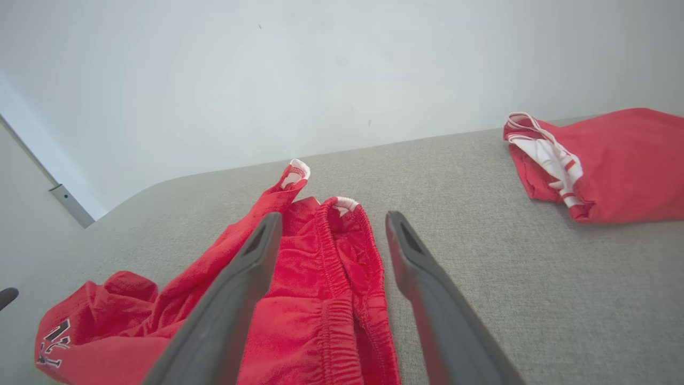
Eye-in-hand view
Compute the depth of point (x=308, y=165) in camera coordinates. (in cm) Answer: 44.7 cm
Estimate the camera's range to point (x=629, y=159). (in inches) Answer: 7.9 in
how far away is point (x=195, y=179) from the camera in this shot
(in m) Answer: 0.546 m
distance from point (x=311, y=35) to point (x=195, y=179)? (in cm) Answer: 39.0 cm
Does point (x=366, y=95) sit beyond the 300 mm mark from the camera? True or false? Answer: true
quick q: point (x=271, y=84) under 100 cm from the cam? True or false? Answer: true
